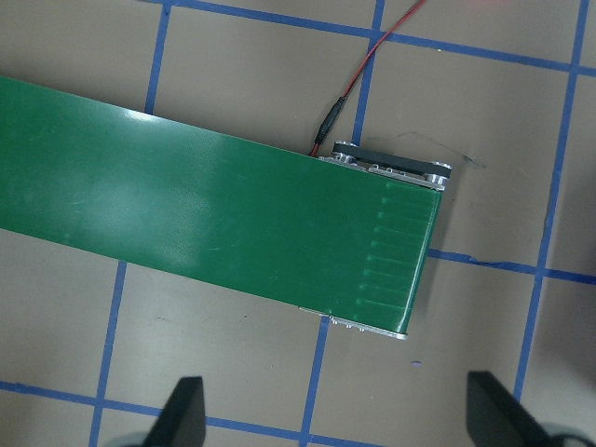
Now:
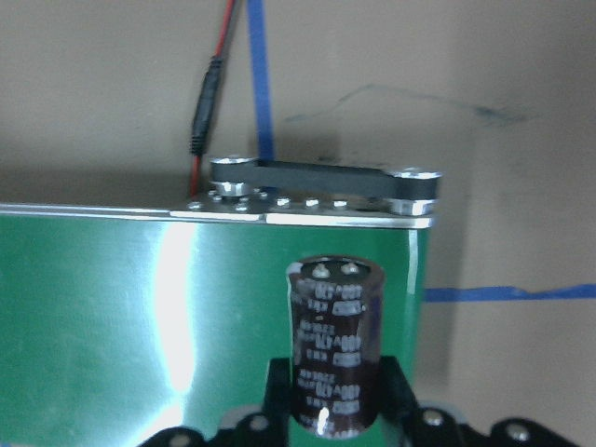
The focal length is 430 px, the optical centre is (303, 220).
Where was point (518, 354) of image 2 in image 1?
[467, 297]
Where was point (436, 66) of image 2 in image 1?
[448, 131]
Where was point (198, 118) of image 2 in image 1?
[325, 124]
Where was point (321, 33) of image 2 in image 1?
[396, 102]
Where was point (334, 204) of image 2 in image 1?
[398, 174]
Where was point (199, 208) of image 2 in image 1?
[332, 160]
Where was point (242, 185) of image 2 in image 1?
[349, 157]
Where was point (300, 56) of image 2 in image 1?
[383, 109]
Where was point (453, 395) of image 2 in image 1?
[427, 318]
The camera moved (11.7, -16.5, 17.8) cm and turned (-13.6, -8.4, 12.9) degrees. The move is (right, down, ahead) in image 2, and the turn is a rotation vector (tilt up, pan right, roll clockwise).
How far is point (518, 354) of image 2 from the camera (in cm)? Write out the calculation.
In image 1: (467, 297)
Lens distortion: small
Without the rotation = (467, 297) rotated by (13.6, 8.4, -12.9) degrees = (545, 148)
Shift in y = 148 - 354 = -206 px
Pixels from centre = 148 - 220 = -72 px
Depth = (focal length * move down - pixels from centre * move ahead) / shift = (430 * (-16.5) - (-72) * 17.8) / (-206) = (-7095 - (-1281.6)) / (-206) = -5813.4 / (-206) = 28.2 cm
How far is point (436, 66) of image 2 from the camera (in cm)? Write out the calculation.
In image 1: (448, 131)
Lens distortion: small
Without the rotation = (448, 131) rotated by (13.6, 8.4, -12.9) degrees = (500, -37)
Shift in y = -37 - 66 = -103 px
Pixels from centre = -37 - 220 = -257 px
Depth = (focal length * move down - pixels from centre * move ahead) / shift = (430 * (-16.5) - (-257) * 17.8) / (-103) = (-7095 - (-4574.6)) / (-103) = -2520.4 / (-103) = 24.5 cm
